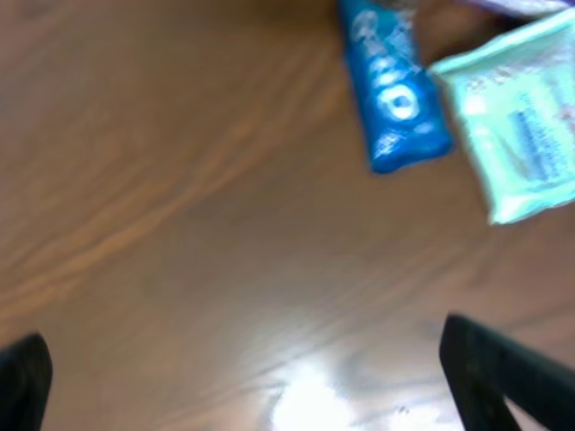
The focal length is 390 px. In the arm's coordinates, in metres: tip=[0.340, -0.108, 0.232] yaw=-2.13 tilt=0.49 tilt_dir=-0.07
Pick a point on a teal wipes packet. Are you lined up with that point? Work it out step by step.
Teal wipes packet: at (544, 161)
Going straight down, the gripper lands at: (305, 254)
Offset right in the picture ≈ 0.167 m
Offset up in the picture ≈ 0.072 m
Picture right, in the arm's axes = (cos(yaw), sin(yaw)) = (cos(-2.13), sin(-2.13)) = (-0.531, -0.848)
Picture up, in the arm's axes = (-sin(yaw), cos(yaw)) = (0.848, -0.531)
Move = offset right × picture right + offset up × picture up = 0.167 × (-0.531, -0.848) + 0.072 × (0.848, -0.531) = (-0.028, -0.180) m
Goal = tip + move = (0.340, -0.108) + (-0.028, -0.180) = (0.312, -0.288) m
Length of the move = √((-0.028)² + (-0.180)²) = 0.182 m
Lined up (within 0.02 m)? 0.182 ≥ 0.02, so no
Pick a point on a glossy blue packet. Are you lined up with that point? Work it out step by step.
Glossy blue packet: at (395, 90)
Going straight down, the gripper lands at: (305, 254)
Offset right in the picture ≈ 0.067 m
Offset up in the picture ≈ 0.123 m
Picture right, in the arm's axes = (cos(yaw), sin(yaw)) = (cos(-2.13), sin(-2.13)) = (-0.531, -0.848)
Picture up, in the arm's axes = (-sin(yaw), cos(yaw)) = (0.848, -0.531)
Move = offset right × picture right + offset up × picture up = 0.067 × (-0.531, -0.848) + 0.123 × (0.848, -0.531) = (0.069, -0.122) m
Goal = tip + move = (0.340, -0.108) + (0.069, -0.122) = (0.409, -0.230) m
Length of the move = √(0.069² + (-0.122)²) = 0.140 m
Lined up (within 0.02 m)? 0.140 ≥ 0.02, so no
